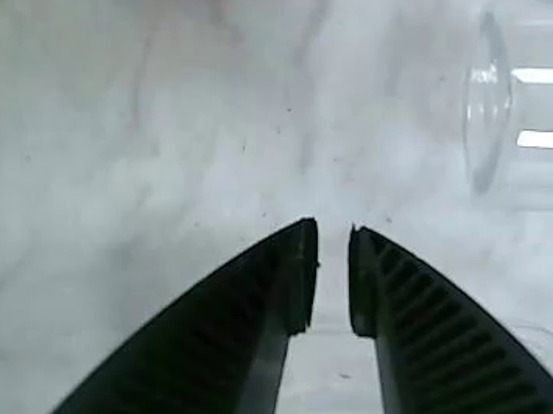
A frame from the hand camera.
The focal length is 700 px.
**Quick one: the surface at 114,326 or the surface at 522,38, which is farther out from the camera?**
surface at 114,326

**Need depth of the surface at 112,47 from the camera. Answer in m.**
0.169

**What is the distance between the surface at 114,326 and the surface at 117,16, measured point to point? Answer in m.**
0.075

